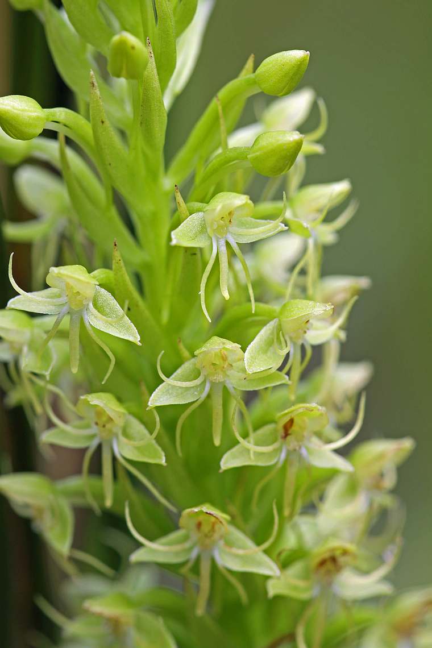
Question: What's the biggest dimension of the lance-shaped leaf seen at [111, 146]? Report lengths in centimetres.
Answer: 1.4

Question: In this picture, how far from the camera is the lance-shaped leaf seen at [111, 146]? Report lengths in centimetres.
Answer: 12.7

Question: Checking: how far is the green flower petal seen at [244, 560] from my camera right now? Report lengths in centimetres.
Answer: 13.1

